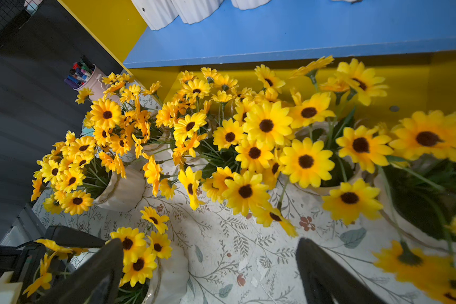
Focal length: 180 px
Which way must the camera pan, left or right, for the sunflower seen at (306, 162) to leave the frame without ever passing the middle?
left

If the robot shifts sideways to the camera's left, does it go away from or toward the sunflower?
away from

